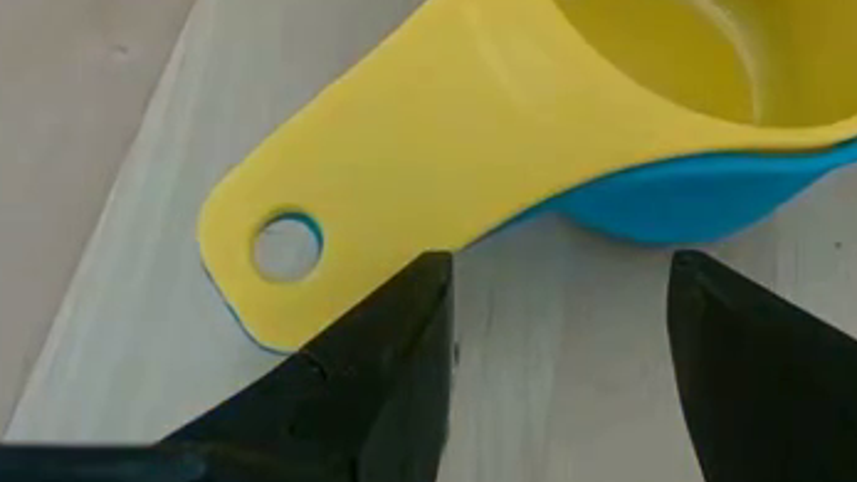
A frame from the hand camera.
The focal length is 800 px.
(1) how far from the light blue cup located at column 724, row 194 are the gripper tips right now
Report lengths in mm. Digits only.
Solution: 42
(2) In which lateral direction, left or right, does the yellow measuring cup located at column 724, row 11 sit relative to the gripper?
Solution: right
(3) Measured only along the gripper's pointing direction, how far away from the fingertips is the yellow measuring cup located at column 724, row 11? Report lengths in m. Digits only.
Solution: 0.091
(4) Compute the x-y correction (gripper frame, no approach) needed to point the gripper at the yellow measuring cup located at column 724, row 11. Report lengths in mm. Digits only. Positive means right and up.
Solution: [46, 20]
